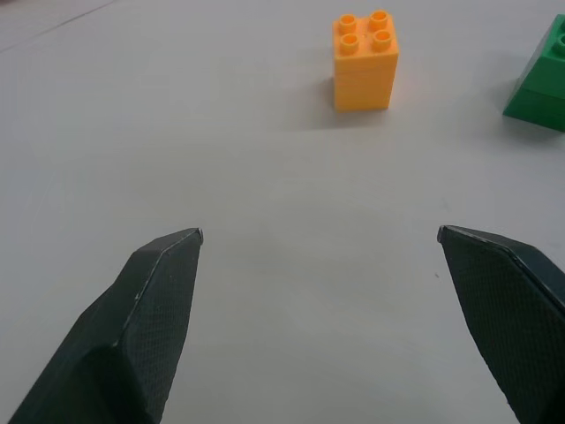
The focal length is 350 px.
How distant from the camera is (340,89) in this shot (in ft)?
0.60

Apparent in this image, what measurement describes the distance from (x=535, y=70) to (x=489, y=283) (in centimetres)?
12.8

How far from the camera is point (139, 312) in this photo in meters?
0.06

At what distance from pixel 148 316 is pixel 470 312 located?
0.07 m

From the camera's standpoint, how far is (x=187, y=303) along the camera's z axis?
87 millimetres

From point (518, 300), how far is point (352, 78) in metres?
0.14

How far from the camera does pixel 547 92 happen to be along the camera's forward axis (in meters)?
0.16

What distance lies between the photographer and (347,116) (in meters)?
0.19

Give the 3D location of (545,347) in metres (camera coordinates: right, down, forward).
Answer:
(0.047, 0.024, 0.061)

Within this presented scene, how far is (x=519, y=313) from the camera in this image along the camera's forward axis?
67mm

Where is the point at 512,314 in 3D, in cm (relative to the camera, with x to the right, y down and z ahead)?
(4.6, 2.0, 6.9)

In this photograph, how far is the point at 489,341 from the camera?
0.249 feet

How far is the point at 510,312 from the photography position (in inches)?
2.75

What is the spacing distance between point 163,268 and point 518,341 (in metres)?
0.07

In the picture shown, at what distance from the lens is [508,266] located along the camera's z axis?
0.234ft

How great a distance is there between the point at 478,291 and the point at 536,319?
1.8 cm

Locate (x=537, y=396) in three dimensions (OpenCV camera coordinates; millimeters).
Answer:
(46, 33, 63)
